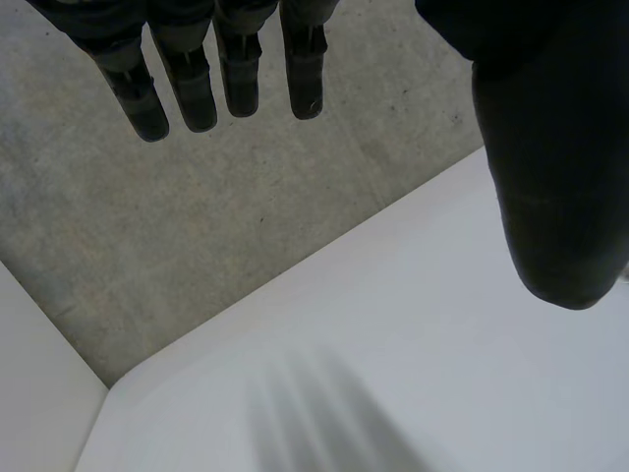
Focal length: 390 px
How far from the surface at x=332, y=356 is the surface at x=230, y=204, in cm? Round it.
35 centimeters
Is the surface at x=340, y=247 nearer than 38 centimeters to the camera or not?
nope
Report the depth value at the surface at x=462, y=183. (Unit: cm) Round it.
64 centimeters
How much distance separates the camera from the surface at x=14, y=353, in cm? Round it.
47 centimeters
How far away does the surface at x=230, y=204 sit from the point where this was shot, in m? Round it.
0.65 meters
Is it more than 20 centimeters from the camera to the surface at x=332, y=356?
yep
